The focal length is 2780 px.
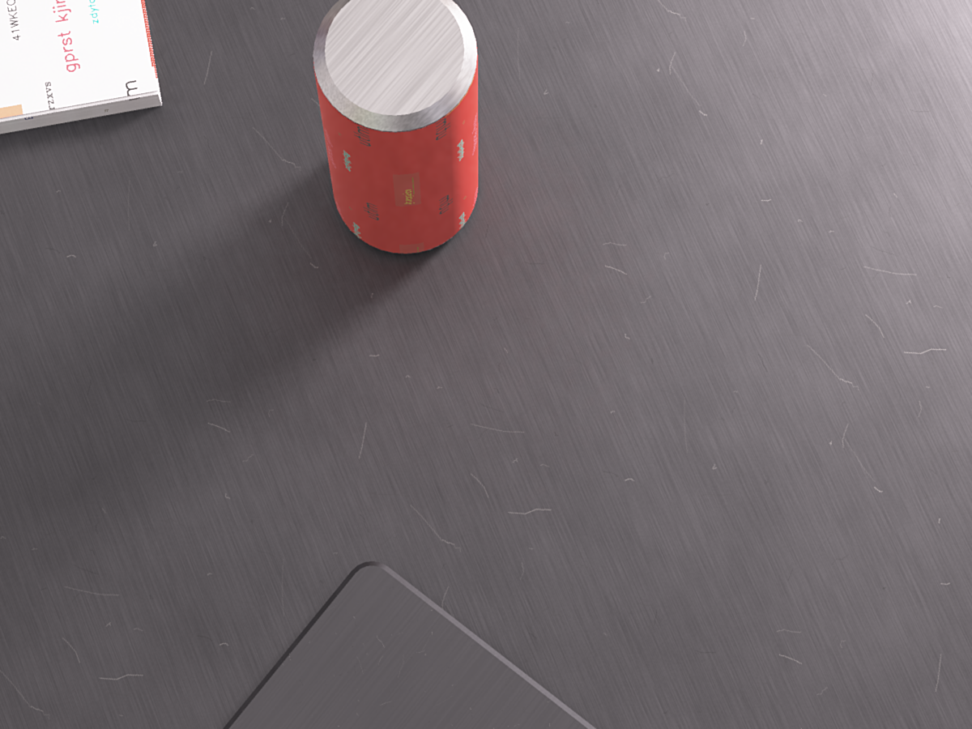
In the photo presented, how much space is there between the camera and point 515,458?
0.997m

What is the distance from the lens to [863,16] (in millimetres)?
1043

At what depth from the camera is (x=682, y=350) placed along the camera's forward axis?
100.8 cm

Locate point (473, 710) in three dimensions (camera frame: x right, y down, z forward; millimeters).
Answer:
(-4, 120, 960)

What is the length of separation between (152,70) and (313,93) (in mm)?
60

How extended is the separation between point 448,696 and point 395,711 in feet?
0.062

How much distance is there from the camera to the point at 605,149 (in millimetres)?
1029

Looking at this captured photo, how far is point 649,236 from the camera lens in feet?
3.345

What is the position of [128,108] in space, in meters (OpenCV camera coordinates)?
(-0.132, -0.095, 1.030)

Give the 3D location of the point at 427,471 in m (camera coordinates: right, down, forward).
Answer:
(-0.021, 0.038, 0.995)

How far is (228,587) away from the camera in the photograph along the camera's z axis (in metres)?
0.984

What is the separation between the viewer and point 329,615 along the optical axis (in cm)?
96.9

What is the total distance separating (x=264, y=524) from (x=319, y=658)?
2.20 inches

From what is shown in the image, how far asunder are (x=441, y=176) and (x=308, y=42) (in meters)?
0.121

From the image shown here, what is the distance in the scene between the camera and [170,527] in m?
0.990

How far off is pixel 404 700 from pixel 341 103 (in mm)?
212

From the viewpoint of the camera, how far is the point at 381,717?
0.959 m

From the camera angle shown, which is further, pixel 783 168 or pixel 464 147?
pixel 783 168

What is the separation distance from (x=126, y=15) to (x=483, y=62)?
0.438 feet

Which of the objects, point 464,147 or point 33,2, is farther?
point 33,2
